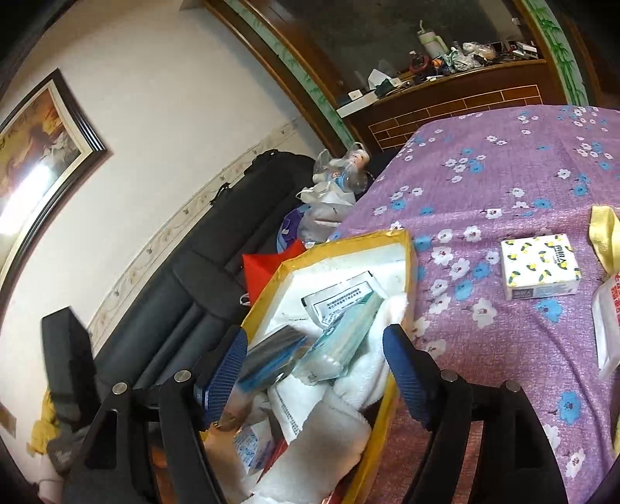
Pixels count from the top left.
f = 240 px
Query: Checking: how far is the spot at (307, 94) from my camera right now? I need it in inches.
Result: 51.6
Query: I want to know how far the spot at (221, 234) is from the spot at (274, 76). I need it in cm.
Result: 109.8
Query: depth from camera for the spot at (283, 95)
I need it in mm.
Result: 1486
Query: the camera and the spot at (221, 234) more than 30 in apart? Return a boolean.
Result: true
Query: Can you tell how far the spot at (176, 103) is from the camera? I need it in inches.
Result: 40.6
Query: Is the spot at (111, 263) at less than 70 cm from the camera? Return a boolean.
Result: false
